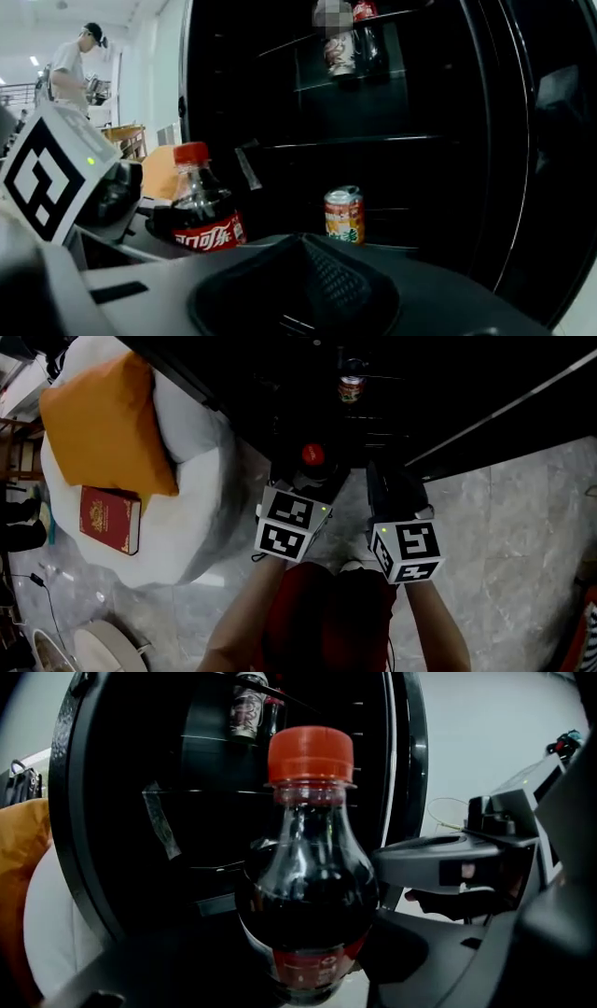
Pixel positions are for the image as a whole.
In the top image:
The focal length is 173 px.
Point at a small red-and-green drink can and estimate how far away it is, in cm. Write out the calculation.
Pixel: (342, 215)
Endpoints: (324, 215), (363, 215)
Span in the image = 363 - 324 = 39 px
Actual span ~ 6.1 cm
Distance from the camera = focal length * actual span / span in the image = 173 * 6.1 / 39 = 27.1 cm
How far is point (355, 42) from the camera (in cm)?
34.7
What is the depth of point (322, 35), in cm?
35.2
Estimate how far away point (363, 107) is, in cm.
39.6
